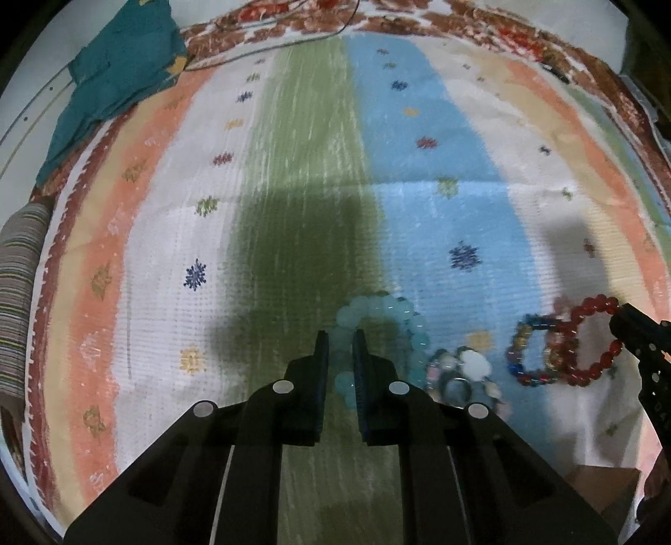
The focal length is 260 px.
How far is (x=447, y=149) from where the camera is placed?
0.197 meters

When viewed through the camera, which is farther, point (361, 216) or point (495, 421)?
point (361, 216)

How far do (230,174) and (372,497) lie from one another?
259mm

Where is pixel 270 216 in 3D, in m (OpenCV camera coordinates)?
(-0.050, -0.043, 0.177)

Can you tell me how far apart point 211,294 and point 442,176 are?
7.65 inches

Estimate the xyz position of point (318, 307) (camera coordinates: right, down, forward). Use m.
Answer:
(-0.013, 0.019, 0.153)

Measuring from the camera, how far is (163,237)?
6.90 inches

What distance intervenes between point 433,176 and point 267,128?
16.3 cm

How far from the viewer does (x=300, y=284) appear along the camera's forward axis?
15.8 centimetres

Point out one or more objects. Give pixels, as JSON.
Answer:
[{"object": "pale turquoise bead bracelet", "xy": [402, 315]}, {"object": "teal cloth", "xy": [113, 75]}, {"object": "striped cushion", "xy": [16, 302]}, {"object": "brown cardboard box", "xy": [604, 491]}]

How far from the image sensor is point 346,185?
0.609ft

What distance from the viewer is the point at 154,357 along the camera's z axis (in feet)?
0.465

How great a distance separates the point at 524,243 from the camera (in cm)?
16.0

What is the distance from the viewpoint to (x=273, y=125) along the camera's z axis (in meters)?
0.218

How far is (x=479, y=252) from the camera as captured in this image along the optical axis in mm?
161

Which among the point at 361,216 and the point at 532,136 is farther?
the point at 532,136

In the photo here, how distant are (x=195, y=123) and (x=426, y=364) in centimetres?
34.1

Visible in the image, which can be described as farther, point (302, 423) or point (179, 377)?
point (179, 377)
